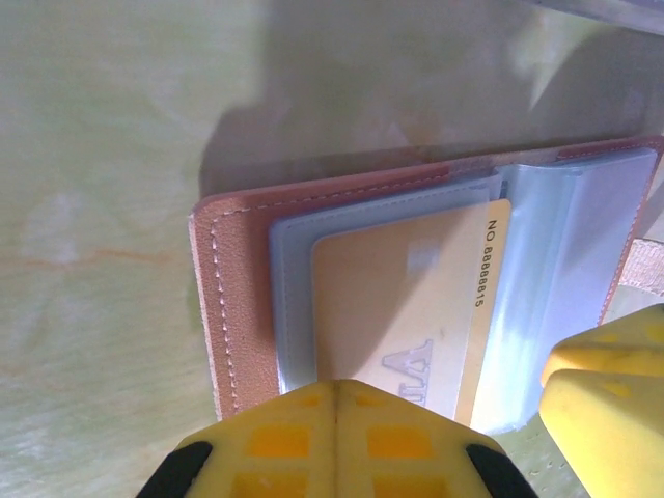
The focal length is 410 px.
**Is it the case that the surface at (30, 77) is closer to the camera than the surface at (361, 335)? Format: JSON**
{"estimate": true}

**Estimate the camera's range to the surface at (438, 341). I need it in inches. Format: JSON**
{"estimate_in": 4.3}

**Find the distance between the surface at (361, 335) and the surface at (219, 120). I need it in inches. Format: JSON**
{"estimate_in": 2.2}

**Determine the distance from the surface at (374, 103) to the surface at (33, 332). I need it in inches. Format: JSON**
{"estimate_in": 2.9}

